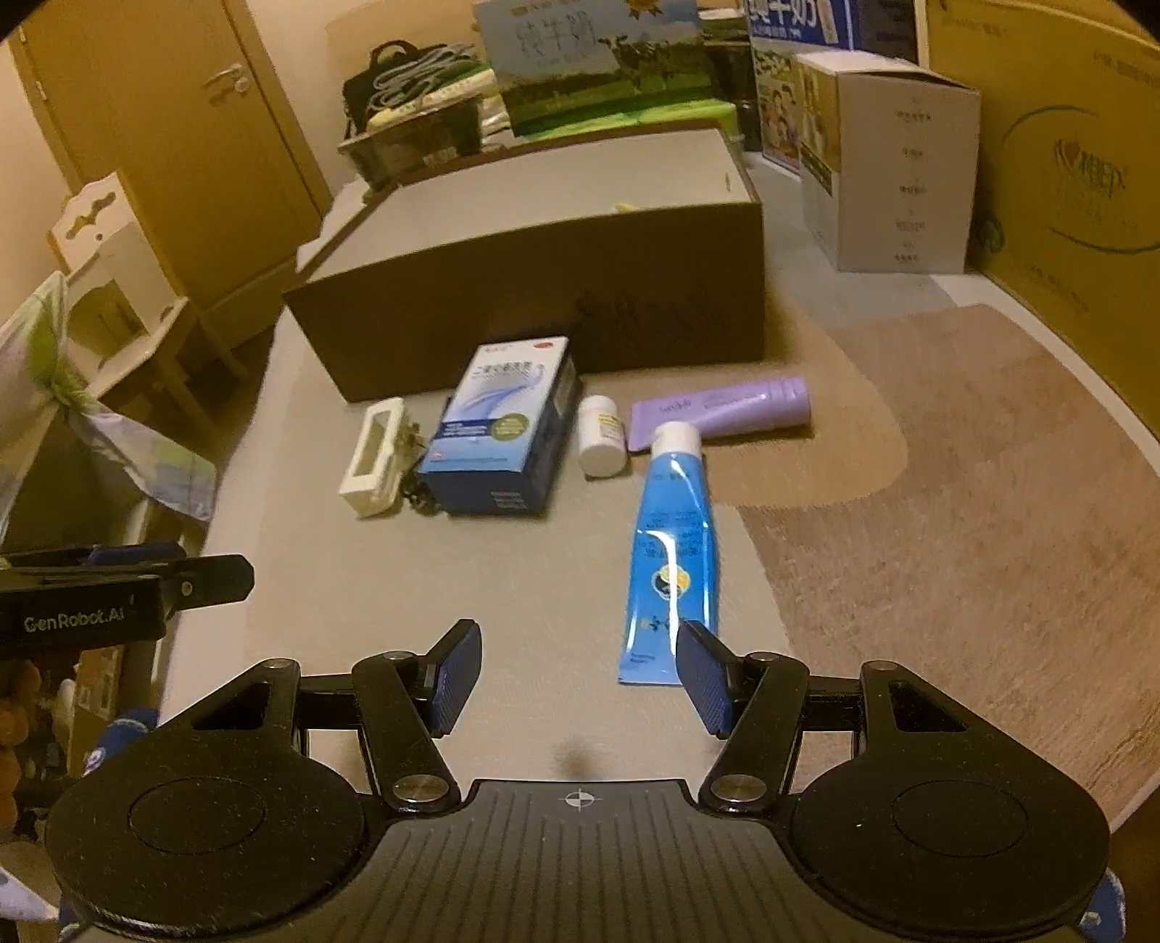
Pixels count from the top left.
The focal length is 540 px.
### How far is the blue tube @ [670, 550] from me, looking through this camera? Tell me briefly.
Looking through the camera, the blue tube @ [670, 550] is about 0.263m away.

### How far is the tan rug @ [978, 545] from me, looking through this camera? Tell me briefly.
Looking through the camera, the tan rug @ [978, 545] is about 0.230m away.

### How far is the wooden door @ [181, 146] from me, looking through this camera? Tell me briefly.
Looking through the camera, the wooden door @ [181, 146] is about 1.176m away.

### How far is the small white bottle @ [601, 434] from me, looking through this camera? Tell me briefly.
Looking through the camera, the small white bottle @ [601, 434] is about 0.302m away.

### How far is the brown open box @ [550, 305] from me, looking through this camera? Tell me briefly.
Looking through the camera, the brown open box @ [550, 305] is about 0.337m away.

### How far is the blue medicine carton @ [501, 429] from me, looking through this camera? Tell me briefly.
Looking through the camera, the blue medicine carton @ [501, 429] is about 0.302m away.

